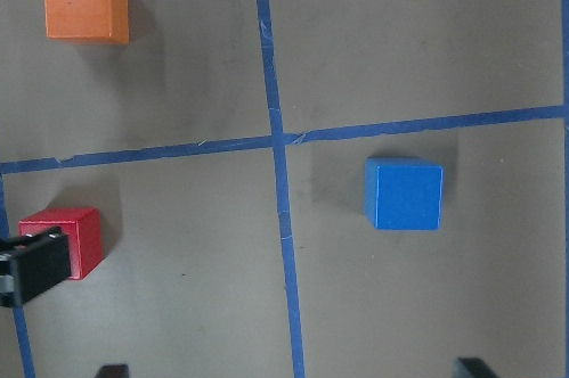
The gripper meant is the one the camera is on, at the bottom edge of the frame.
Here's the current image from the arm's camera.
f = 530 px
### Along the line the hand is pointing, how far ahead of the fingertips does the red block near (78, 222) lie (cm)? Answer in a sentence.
In the gripper's forward direction, the gap from the tips to the red block near (78, 222) measures 25.5cm.

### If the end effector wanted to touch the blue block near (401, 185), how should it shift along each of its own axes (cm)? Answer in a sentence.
The hand-frame displacement from the fingertips to the blue block near (401, 185) is 10.1cm to the right, 3.0cm up and 23.9cm forward.

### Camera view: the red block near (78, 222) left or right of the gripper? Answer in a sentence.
The red block near (78, 222) lies to the gripper's left.

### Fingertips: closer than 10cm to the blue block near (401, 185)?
no

